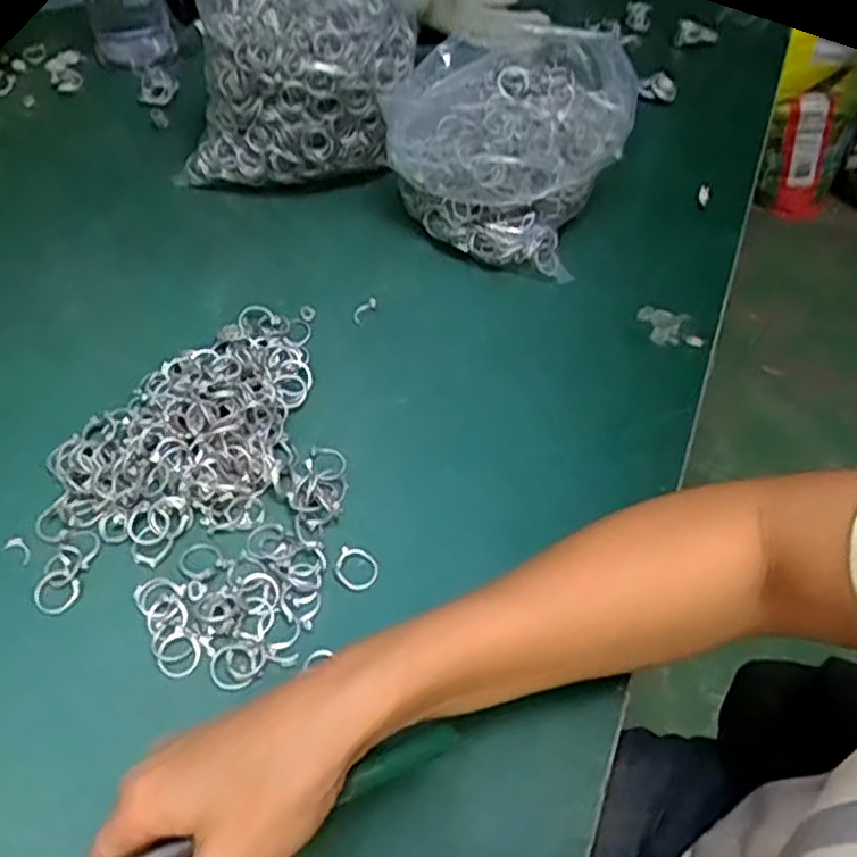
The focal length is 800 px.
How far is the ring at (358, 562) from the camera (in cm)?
43.4
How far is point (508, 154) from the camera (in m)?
0.508
